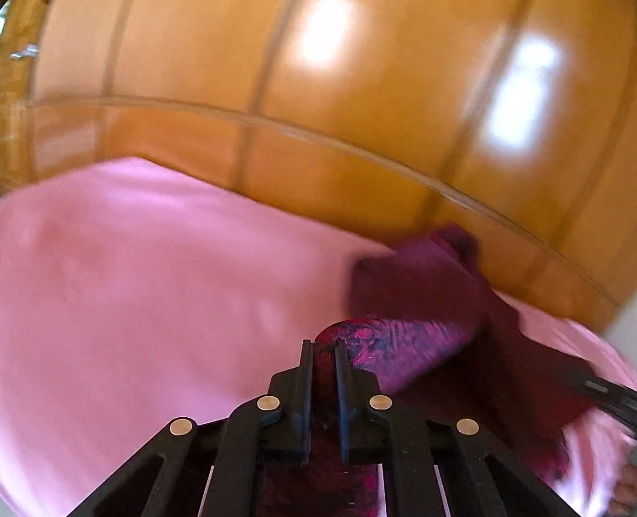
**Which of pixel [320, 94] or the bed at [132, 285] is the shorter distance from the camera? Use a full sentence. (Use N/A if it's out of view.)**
Looking at pixel [320, 94] and the bed at [132, 285], the camera sits closer to the bed at [132, 285].

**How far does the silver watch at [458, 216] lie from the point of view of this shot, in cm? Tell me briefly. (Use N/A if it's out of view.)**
N/A

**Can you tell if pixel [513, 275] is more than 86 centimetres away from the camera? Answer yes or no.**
no

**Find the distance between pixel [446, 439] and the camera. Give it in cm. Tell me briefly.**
Pixel [446, 439] lies at roughly 6.3 centimetres from the camera.

